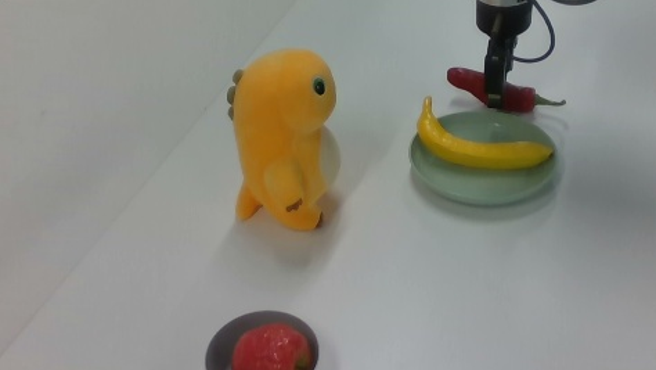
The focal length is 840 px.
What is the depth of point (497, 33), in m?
1.14
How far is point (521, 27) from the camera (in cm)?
113.8
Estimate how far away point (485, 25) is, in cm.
114.7
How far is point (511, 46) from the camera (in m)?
1.17
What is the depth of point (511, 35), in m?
1.14
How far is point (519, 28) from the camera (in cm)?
113.7
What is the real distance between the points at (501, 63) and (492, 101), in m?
0.09
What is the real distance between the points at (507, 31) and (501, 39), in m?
0.01
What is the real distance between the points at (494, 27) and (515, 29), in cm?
2.8
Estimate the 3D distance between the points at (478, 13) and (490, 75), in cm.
8.6
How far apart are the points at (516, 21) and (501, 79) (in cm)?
8.1
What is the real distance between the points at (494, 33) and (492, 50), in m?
0.03
